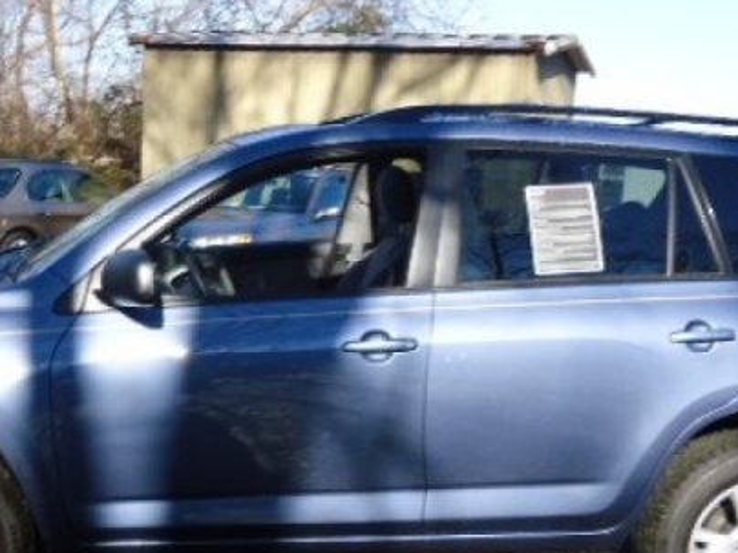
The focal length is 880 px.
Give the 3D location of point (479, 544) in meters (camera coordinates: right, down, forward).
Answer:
(0.37, 0.91, 2.93)

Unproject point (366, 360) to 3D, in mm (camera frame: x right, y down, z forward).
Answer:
(-10, 268, 2784)

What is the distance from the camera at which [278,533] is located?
283 centimetres

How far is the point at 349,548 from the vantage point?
2.88 meters

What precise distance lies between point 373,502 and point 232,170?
119cm

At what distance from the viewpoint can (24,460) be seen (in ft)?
8.79

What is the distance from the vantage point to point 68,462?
2701 millimetres

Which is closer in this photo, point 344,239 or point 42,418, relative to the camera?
point 42,418

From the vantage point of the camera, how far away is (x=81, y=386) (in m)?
2.68

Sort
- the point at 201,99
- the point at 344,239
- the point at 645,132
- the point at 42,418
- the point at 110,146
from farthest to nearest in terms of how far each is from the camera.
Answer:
the point at 110,146, the point at 201,99, the point at 344,239, the point at 645,132, the point at 42,418

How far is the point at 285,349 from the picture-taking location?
2.77 m

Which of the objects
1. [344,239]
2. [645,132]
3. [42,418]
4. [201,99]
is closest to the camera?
[42,418]

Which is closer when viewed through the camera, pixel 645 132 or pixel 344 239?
pixel 645 132

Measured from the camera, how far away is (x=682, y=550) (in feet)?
9.65

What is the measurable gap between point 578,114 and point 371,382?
1.29 m

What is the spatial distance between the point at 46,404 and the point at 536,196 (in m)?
1.72

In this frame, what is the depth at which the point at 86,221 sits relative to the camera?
325cm

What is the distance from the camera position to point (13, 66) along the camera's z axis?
83.5 ft

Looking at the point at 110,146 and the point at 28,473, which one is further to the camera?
the point at 110,146

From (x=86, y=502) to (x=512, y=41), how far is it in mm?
13174

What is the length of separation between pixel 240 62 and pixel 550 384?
13.3m

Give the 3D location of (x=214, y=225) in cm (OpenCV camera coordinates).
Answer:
(-64, -21, 366)

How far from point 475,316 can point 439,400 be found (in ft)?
0.96
